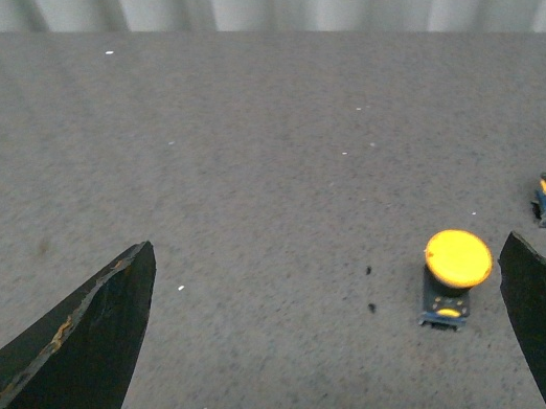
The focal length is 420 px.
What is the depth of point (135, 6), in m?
0.652
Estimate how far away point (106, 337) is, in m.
0.076
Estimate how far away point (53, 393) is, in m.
0.063
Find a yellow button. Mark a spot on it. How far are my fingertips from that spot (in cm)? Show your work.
Where the fingertips would meet: at (318, 252), depth ≈ 10.2 cm
Yellow button: at (457, 256), depth ≈ 25.0 cm
Ahead = object depth - fingertip depth = 25.0 - 10.2 = 14.8 cm
Right of the fingertips ≈ 9.7 cm
Down from the fingertips ≈ 3.4 cm
Distance = √(ahead² + right² + down²) = √(14.8² + 9.7² + 3.4²) = 18.0 cm
